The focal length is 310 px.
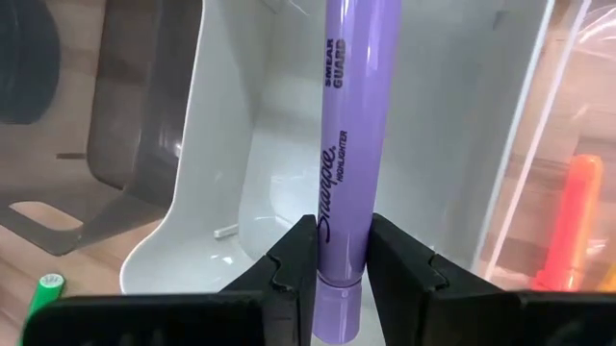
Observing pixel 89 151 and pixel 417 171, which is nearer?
pixel 417 171

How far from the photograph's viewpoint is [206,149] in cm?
17.0

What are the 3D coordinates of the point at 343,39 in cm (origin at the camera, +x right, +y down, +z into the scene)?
(0.7, -3.1, 7.3)

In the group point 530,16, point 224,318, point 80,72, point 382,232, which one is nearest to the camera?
point 224,318

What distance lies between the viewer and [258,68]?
0.193 meters

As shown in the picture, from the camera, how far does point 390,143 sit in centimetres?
17.3

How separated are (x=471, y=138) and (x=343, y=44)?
0.366 ft

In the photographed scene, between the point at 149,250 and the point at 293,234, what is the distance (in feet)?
0.330

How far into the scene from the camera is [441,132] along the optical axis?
16.4cm

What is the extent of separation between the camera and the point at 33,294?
0.313 metres

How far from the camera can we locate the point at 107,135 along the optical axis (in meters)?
0.258

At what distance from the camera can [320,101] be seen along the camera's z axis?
185mm

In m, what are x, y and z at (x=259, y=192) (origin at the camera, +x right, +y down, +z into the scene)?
(-0.036, 0.013, 0.204)

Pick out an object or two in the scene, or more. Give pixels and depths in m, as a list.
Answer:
- purple highlighter [355,114]: 0.078 m
- white bin [241,192]: 0.207 m
- orange marker [569,211]: 0.139 m

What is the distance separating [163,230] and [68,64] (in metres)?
0.220

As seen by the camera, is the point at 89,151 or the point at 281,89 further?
the point at 89,151

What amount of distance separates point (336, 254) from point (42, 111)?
33.8 cm

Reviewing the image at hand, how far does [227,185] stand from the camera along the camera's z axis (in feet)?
0.635
